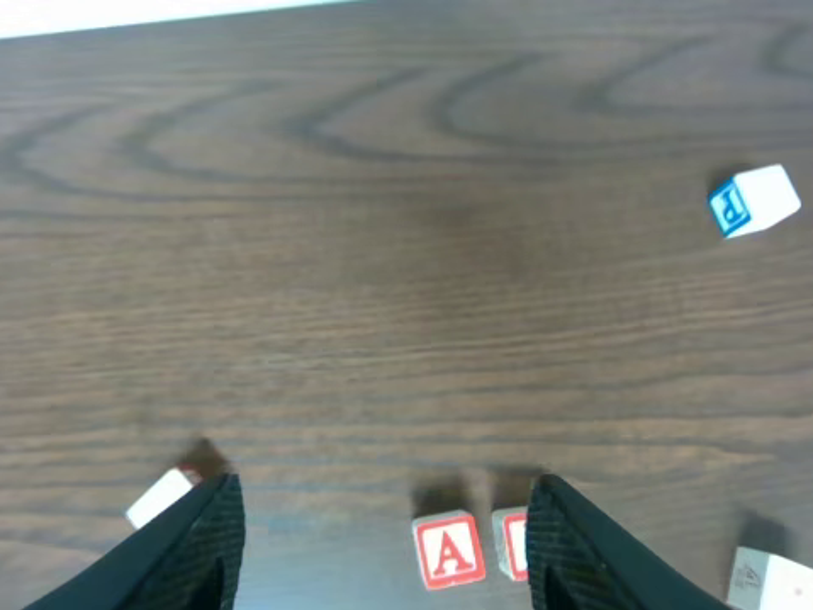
Q1. Measure the gap from the fingertips to the block at (x=756, y=201). Answer in inches. Roughly is fine.
A1. 13

Q2. Looking down from my wrist, is the plain pale cube at (x=163, y=486) off to my left?
A2. Yes

Q3. what is distance of the plain pale cube at (x=163, y=486) to the camera
Answer in inches. Roughly is fine.
A3. 11

